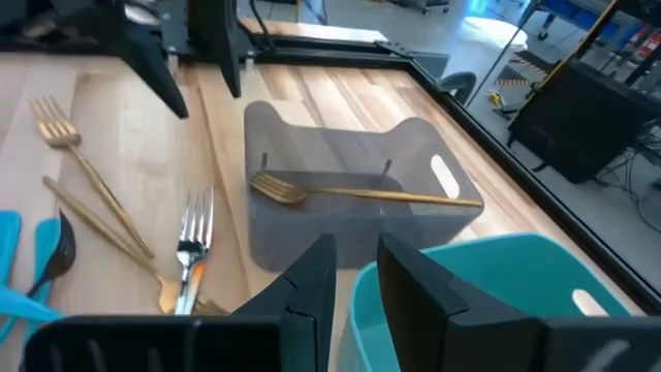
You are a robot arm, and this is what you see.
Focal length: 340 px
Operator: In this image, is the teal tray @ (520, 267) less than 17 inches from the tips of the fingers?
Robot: Yes.
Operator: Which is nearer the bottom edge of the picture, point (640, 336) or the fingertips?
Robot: Point (640, 336).
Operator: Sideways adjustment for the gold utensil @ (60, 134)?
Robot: 10.8 inches to the left.
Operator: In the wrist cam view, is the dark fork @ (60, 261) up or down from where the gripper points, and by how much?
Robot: 3.1 inches down.
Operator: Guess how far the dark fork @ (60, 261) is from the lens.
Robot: 9.4 inches.
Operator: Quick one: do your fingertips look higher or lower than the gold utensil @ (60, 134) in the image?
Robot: Lower.
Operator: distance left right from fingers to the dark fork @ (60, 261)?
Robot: 8.1 inches to the left.
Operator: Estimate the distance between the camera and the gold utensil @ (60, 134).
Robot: 12.8 inches.
